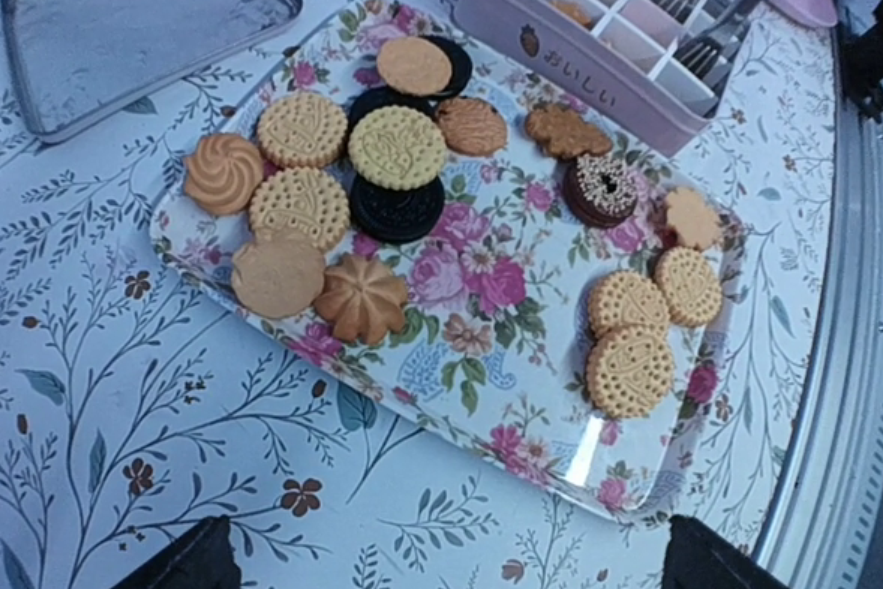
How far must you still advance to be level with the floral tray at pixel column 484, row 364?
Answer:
About 14.1cm
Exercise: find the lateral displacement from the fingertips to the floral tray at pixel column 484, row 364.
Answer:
1.6cm right
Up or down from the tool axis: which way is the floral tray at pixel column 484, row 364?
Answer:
Down
